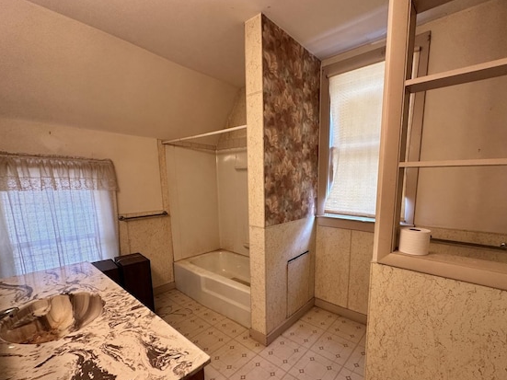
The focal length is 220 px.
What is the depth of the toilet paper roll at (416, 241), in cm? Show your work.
Edges: (398, 241), (430, 241)
Actual span ≈ 14.1 cm
Apparent span = 430 - 398 = 32 px
Distance = focal length · actual span / apparent span = 220 · 14.1 / 32 = 96.9 cm
